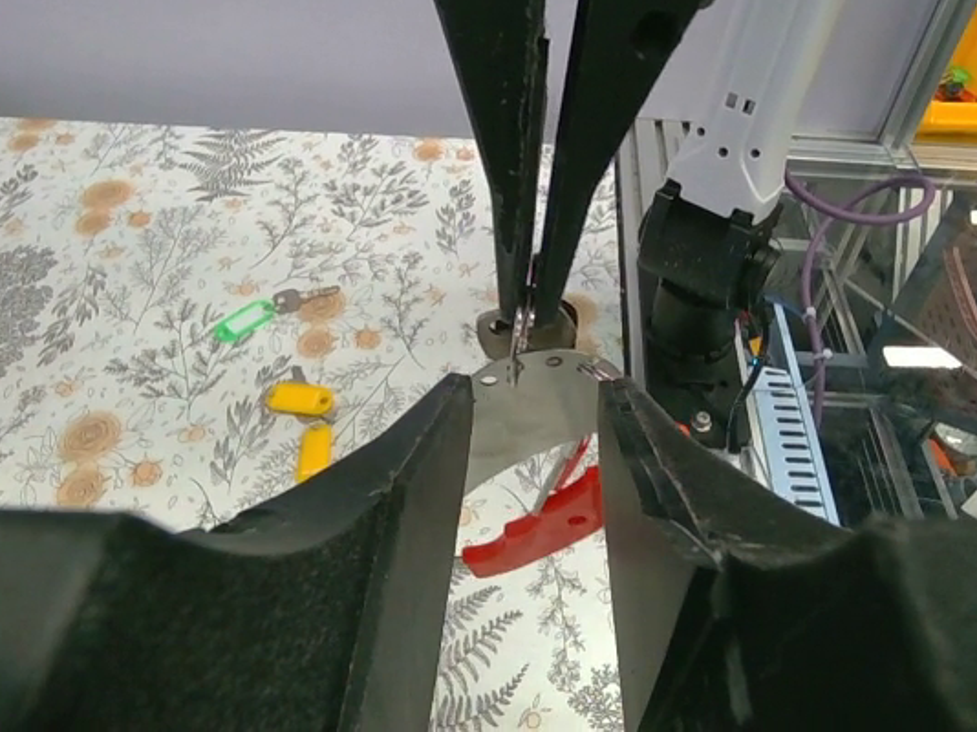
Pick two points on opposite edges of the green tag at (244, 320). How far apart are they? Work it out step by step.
True size ≈ 4.8 cm
Opposite edges: (218, 338), (272, 302)
Apparent size = √((272 − 218)² + (338 − 302)²) = 65 px
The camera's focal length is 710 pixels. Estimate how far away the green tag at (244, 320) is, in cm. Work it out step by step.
Depth = focal length × true size / apparent size = 710 × 4.8 / 65 = 52.4 cm
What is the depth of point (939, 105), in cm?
75.9
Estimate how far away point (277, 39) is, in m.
0.723
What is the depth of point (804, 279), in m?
0.602
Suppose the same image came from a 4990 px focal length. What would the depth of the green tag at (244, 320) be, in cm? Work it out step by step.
Depth = focal length × true size / apparent size = 4990 × 4.8 / 65 = 368.5 cm
